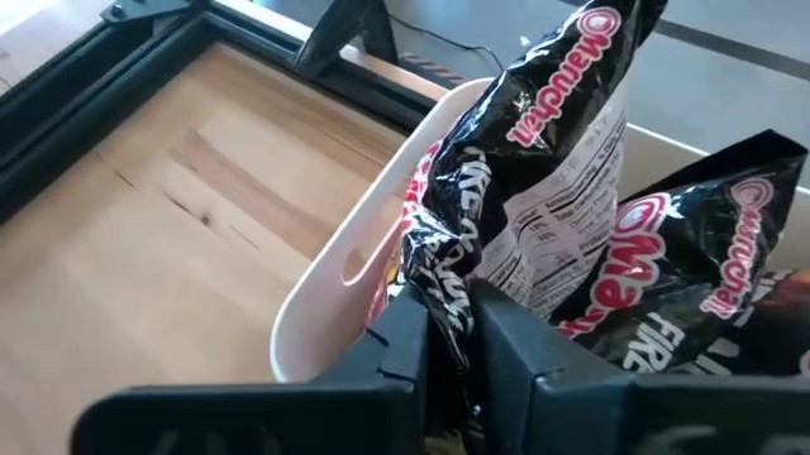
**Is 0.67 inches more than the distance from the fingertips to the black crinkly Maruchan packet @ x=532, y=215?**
No.

